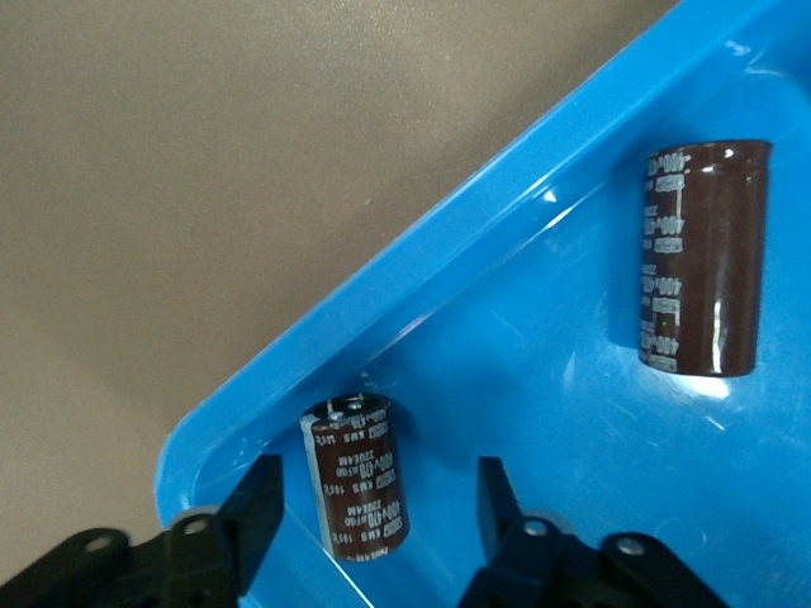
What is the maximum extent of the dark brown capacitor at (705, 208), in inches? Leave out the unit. 2.4
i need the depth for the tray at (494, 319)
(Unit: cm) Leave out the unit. 16.2
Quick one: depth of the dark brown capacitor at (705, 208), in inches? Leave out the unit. 4.9
